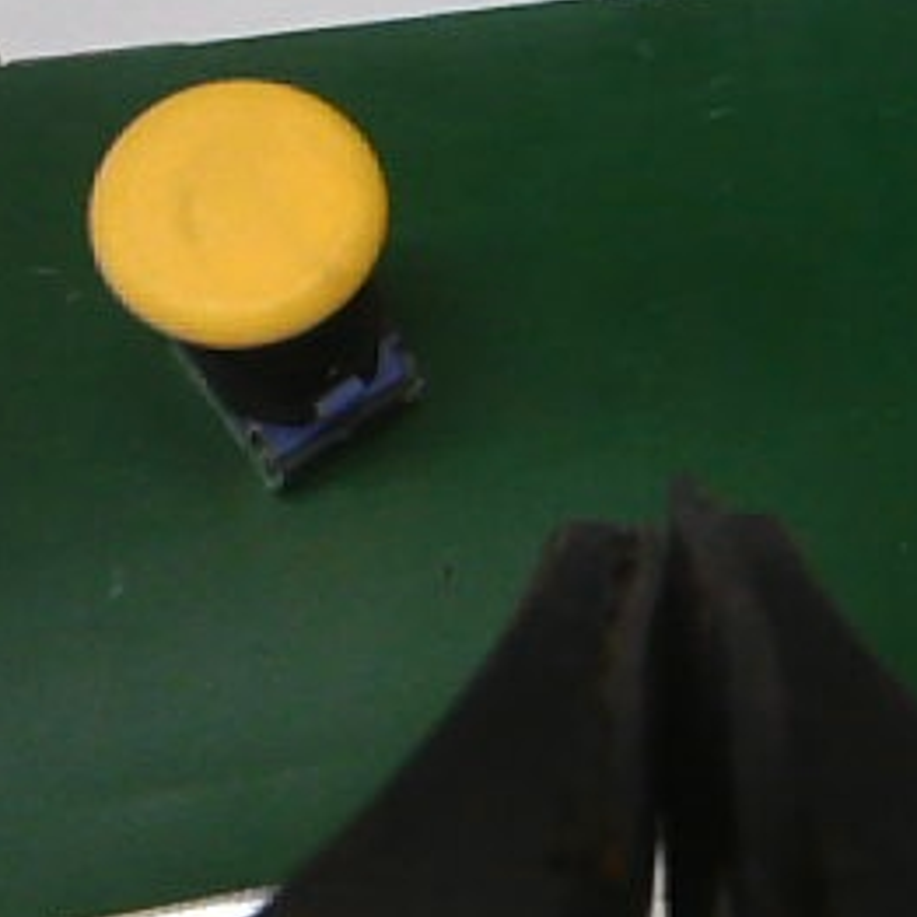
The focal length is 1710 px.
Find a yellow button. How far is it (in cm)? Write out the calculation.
Position in the image: (239, 204)
Edge pixels: (89, 215), (386, 215)
Size in the image = 386 − 89 = 297 px
Physical size ≈ 3.7 cm
Depth = focal length × physical size / size in the image = 1710 × 3.7 / 297 = 21.3 cm
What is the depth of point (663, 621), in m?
0.112
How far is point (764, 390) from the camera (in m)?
0.300
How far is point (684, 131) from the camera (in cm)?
31.6
